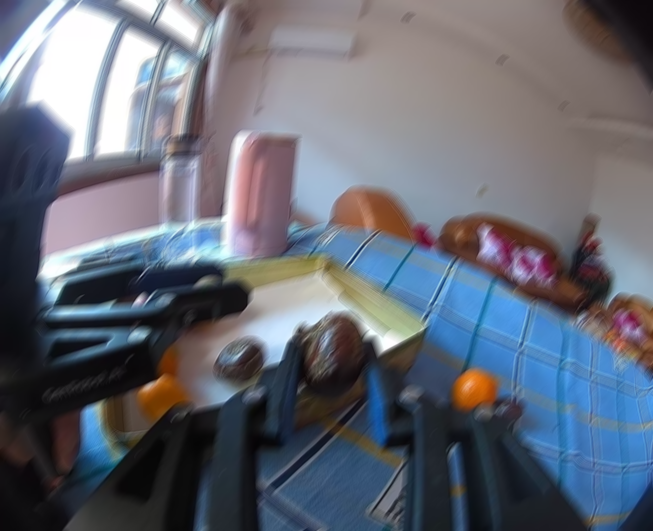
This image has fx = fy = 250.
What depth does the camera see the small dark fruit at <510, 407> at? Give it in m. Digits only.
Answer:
0.17
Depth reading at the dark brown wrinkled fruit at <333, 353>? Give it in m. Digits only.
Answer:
0.10
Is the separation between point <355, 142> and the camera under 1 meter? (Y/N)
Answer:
N
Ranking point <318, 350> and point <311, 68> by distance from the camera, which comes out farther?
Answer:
point <311, 68>
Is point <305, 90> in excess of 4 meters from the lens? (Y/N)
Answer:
N
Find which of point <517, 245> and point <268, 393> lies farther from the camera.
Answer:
point <517, 245>
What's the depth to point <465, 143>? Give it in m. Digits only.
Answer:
2.13
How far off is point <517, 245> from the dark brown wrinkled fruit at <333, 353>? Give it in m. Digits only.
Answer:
3.06
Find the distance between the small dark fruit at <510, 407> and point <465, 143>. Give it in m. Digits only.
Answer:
2.86
